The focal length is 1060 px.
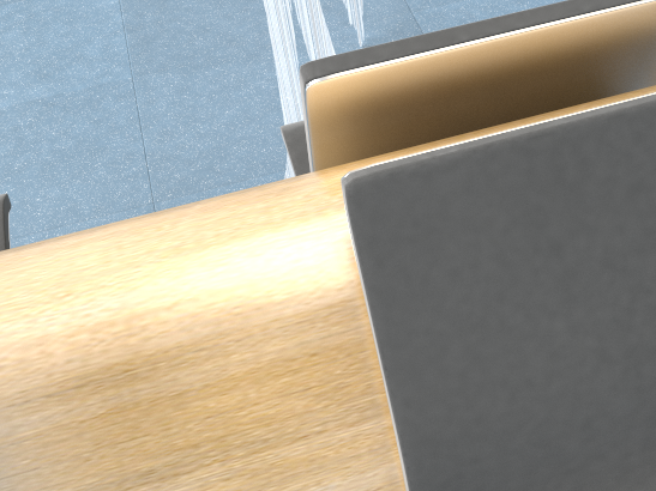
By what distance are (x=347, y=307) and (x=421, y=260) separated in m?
0.12

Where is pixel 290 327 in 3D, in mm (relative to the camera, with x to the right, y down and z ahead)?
(-38, 86, 1130)

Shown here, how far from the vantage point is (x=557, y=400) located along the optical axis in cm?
114

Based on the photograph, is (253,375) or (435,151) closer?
(435,151)

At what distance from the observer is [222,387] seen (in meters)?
1.15

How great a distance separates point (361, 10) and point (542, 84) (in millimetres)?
1446

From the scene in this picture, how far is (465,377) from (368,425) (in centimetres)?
15

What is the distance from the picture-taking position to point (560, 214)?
3.47 ft

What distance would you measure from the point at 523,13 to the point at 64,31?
6.56 ft

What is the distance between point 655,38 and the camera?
1.25m

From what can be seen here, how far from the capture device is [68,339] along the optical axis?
110 centimetres

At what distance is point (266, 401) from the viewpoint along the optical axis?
3.81 feet

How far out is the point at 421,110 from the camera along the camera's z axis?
1.26 m

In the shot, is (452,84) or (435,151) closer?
(435,151)

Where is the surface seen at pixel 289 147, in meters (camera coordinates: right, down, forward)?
(-0.06, -0.17, 1.81)

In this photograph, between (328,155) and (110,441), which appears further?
(328,155)

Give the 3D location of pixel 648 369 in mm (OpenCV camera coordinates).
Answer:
(349, 136, 1143)

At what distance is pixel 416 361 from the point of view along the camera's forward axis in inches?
42.9

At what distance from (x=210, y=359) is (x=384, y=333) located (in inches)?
7.4

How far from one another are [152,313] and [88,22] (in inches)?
78.7

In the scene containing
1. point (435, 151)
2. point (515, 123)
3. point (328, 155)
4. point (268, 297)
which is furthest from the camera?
point (328, 155)

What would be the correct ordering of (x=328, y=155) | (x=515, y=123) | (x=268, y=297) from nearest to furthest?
(x=268, y=297) < (x=515, y=123) < (x=328, y=155)

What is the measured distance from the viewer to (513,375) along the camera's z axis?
1.12m
